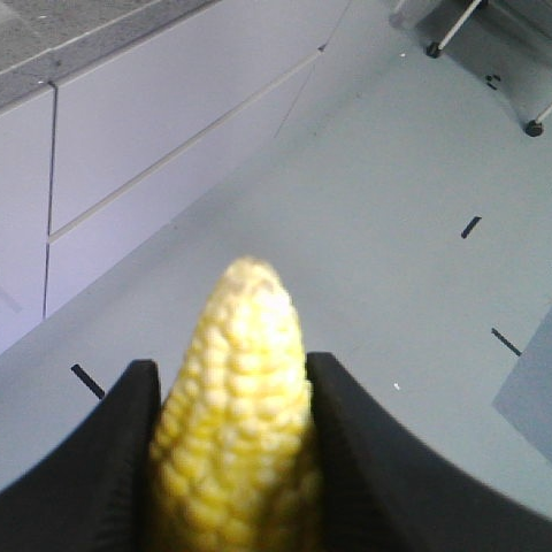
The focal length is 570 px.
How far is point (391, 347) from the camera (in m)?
1.493
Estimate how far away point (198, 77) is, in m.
0.849
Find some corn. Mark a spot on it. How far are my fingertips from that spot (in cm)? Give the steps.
Where the fingertips would meet: pixel (231, 390), depth: about 12.0 cm
Corn: pixel (234, 470), depth: about 8.3 cm
Forward = object depth - fingertip depth = 8.3 - 12.0 = -3.7 cm
Right of the fingertips: about 0.0 cm
Down from the fingertips: about 0.2 cm
Total distance = sqrt(forward^2 + right^2 + down^2) = sqrt((-3.7)^2 + 0.0^2 + 0.2^2) = 3.7 cm
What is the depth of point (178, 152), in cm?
102.4
